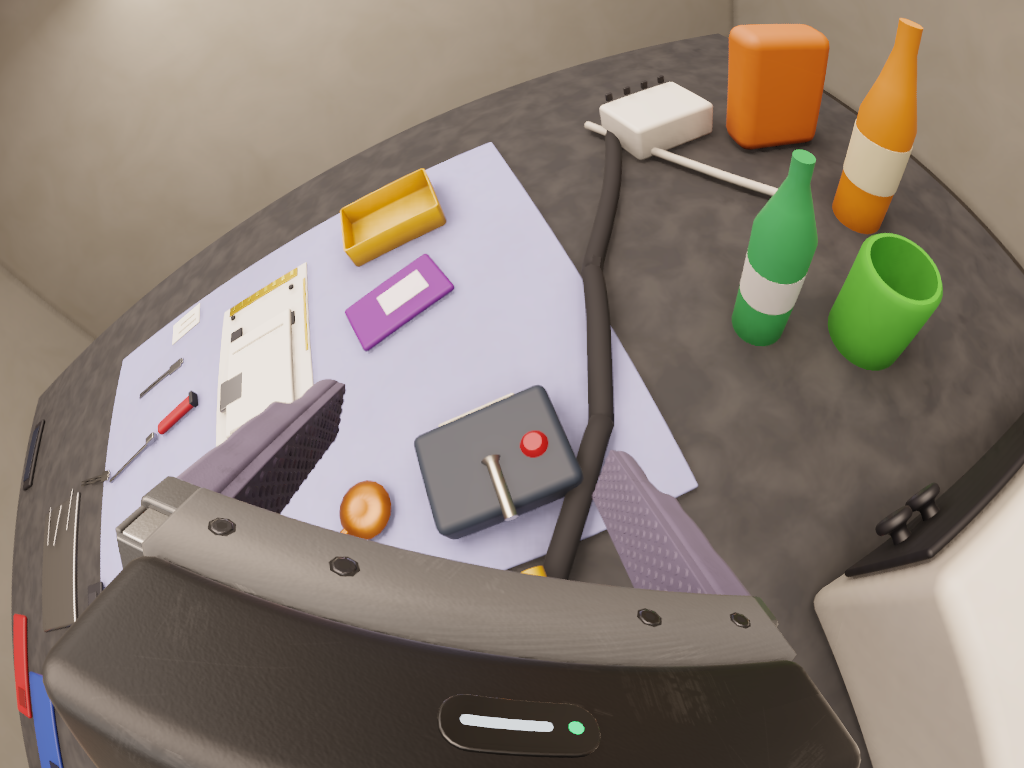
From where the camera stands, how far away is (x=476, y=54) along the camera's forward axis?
184.0cm

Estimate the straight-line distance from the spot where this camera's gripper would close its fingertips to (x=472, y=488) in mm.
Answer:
165

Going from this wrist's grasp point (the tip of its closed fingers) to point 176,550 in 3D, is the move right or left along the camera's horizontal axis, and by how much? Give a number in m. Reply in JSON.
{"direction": "left", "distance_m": 0.032}

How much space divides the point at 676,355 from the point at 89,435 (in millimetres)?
978

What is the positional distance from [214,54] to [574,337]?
2196mm

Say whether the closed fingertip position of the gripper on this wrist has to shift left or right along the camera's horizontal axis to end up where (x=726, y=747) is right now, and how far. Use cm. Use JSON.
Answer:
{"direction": "right", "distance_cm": 4.3}

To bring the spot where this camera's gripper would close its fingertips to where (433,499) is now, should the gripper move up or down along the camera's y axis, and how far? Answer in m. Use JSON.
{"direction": "down", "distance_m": 0.065}

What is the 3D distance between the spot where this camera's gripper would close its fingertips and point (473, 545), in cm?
20.1

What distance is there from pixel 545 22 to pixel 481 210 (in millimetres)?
2021

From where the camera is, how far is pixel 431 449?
0.362 m

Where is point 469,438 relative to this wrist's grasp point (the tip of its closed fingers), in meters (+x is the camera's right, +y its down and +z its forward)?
(-0.018, 0.018, 0.175)

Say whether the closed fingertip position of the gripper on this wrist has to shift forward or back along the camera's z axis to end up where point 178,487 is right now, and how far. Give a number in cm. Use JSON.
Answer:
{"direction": "back", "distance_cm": 10.9}

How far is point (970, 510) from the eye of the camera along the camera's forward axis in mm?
145

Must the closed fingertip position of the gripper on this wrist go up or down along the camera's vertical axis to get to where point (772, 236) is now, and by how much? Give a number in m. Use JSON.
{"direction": "up", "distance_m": 0.127}

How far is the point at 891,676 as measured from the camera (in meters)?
0.159

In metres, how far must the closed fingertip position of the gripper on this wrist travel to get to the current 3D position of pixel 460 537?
0.193

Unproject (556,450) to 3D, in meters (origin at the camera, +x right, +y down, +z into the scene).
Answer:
(0.033, 0.049, 0.336)

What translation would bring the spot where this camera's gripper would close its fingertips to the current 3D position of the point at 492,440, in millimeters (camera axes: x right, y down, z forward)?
(0, 19, 169)

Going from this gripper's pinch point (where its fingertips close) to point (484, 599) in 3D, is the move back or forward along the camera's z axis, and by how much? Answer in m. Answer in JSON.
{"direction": "back", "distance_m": 0.119}

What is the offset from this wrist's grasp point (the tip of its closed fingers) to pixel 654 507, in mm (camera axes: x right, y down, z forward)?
(62, 16, -42)
